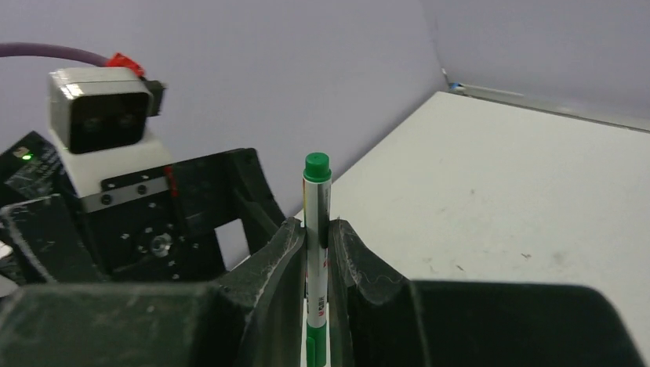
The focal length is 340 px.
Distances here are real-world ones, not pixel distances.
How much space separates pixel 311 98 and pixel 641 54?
0.560 m

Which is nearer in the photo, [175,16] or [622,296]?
[622,296]

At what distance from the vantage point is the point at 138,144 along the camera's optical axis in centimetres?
21.2

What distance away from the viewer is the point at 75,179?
7.33 inches

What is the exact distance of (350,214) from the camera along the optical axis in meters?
0.729

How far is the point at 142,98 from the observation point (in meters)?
0.190

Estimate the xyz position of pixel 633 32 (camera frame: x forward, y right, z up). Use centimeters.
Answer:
(49.0, 44.8, 21.9)

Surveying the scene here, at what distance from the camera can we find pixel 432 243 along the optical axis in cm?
57.6

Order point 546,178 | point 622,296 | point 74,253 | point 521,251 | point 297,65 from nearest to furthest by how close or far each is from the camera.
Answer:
point 74,253 → point 622,296 → point 521,251 → point 546,178 → point 297,65

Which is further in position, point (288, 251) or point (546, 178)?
point (546, 178)

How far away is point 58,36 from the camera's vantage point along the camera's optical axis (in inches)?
20.22

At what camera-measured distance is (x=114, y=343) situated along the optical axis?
0.094 feet

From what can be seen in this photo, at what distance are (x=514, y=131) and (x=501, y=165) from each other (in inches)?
3.77

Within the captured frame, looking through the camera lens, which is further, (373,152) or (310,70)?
(373,152)

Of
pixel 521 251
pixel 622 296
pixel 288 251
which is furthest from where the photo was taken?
pixel 521 251

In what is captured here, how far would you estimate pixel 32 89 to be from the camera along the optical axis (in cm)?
52.1

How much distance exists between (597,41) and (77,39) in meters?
0.822

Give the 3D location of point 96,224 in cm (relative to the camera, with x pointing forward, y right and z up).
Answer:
(18.6, -12.7, -2.2)

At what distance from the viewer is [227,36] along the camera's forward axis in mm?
628

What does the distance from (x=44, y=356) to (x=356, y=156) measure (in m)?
0.853

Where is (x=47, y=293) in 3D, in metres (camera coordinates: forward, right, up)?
(0.032, -0.026, -0.010)

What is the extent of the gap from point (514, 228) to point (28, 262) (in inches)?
22.25

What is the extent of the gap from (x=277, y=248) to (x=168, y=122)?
616mm
